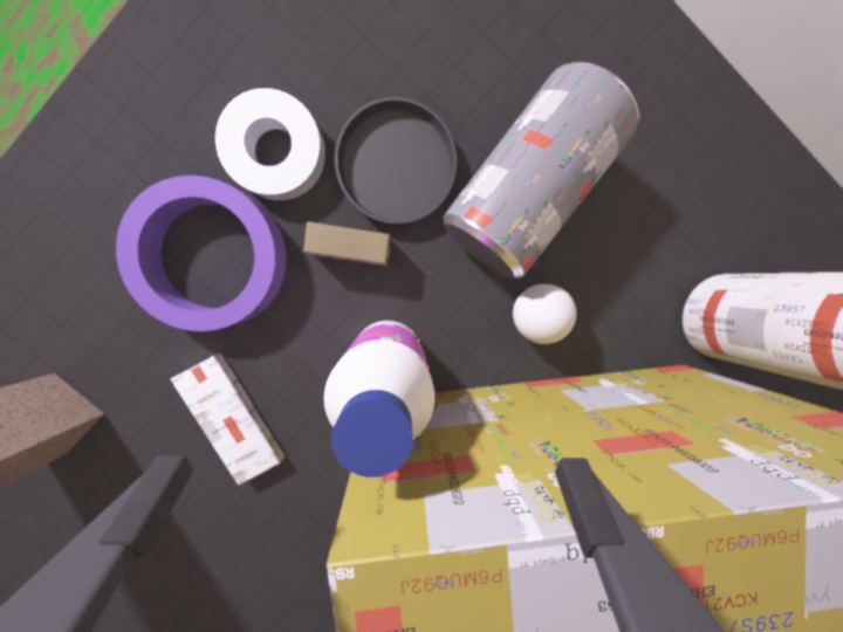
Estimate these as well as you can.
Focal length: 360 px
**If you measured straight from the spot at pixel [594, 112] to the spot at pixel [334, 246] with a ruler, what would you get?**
175 millimeters

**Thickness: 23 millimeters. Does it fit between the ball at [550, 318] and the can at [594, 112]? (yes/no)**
no

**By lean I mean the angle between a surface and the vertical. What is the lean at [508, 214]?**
84 deg

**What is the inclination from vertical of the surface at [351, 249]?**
90 deg

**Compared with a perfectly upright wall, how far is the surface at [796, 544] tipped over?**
90 deg

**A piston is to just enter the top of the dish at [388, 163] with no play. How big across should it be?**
81 millimeters

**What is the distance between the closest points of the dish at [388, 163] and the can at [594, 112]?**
12 millimeters

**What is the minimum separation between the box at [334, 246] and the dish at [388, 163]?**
10 millimeters

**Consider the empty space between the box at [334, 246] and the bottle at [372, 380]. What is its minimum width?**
42 millimeters

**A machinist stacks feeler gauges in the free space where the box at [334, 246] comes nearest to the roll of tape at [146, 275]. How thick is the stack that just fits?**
20 millimeters

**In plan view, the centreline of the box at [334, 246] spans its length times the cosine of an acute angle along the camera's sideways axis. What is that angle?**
8 deg

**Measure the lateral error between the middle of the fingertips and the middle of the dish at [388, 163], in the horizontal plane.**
134 millimeters

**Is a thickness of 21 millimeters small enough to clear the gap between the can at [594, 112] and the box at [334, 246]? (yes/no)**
yes

